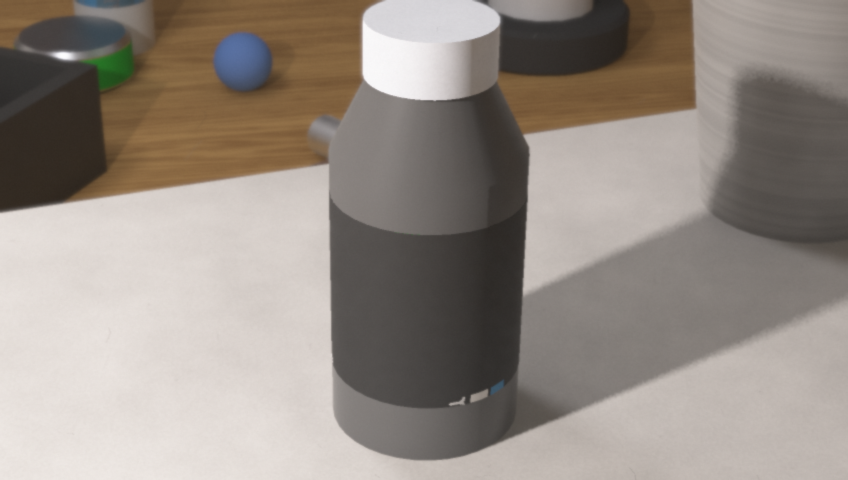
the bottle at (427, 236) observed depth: 0.333m
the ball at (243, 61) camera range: 1.094m
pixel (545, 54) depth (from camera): 1.143m
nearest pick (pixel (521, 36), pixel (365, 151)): pixel (365, 151)
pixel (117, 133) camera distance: 1.054m
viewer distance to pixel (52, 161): 0.941m
